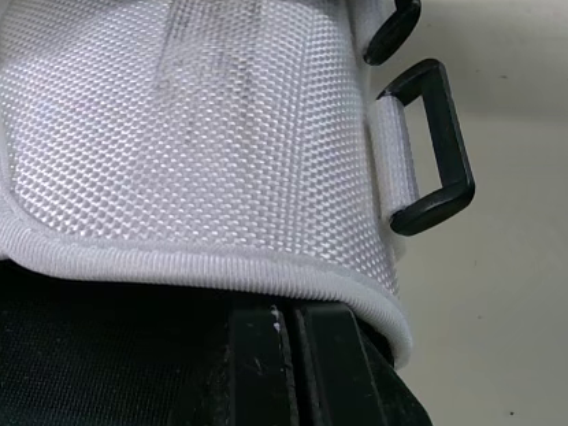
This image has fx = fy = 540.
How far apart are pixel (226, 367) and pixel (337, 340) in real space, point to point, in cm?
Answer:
1.5
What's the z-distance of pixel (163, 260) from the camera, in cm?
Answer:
8.5
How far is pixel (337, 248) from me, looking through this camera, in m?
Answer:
0.095
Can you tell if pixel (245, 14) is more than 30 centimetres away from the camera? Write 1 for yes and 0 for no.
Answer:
0
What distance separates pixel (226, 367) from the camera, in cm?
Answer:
6.7
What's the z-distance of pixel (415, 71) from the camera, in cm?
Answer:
12.4
